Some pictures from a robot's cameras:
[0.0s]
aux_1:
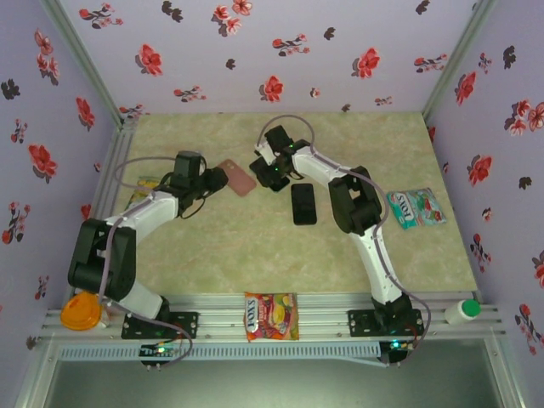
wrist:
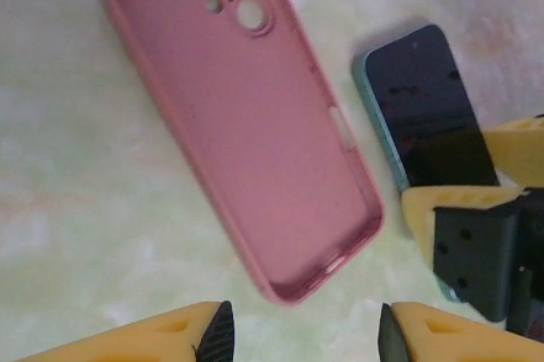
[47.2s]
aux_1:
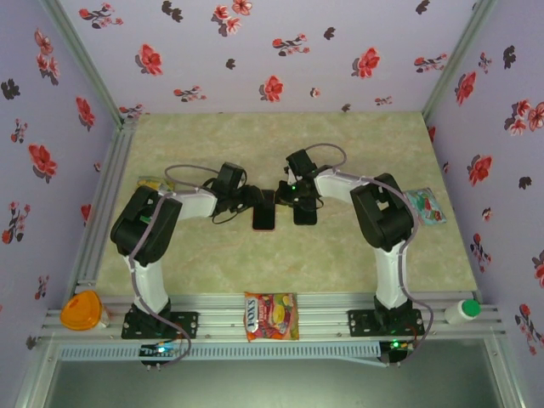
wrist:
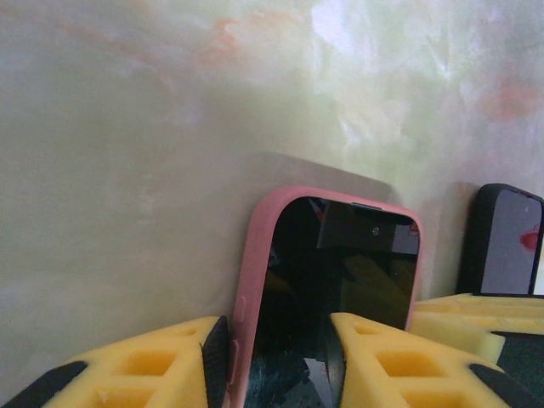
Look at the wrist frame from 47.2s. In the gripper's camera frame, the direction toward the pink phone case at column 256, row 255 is up.
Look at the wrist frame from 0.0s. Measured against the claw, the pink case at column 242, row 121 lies left.
